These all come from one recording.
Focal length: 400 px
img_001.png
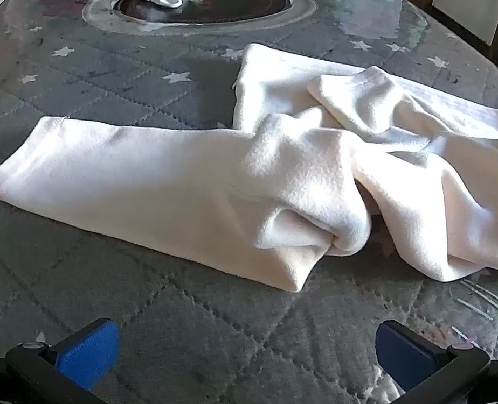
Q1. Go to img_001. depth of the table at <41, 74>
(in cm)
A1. 33.5 cm

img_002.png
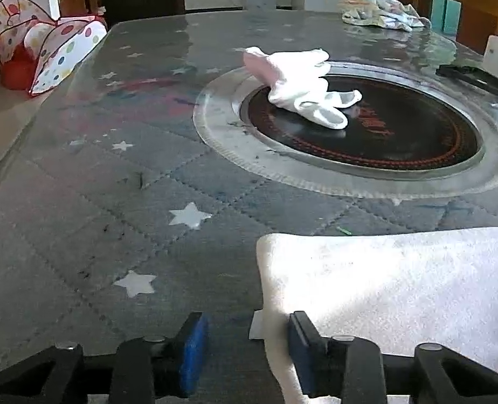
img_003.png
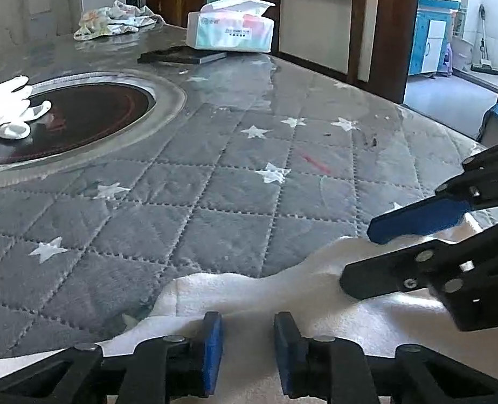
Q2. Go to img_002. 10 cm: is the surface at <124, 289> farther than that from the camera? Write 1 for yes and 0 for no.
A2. 1

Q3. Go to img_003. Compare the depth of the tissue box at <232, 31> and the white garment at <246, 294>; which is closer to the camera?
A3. the white garment

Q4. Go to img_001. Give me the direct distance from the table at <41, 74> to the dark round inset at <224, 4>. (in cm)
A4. 25.7 cm

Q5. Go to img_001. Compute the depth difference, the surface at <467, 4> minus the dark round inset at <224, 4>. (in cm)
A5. 153.7 cm

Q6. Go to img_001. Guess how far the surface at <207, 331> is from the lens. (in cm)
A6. 17.2 cm

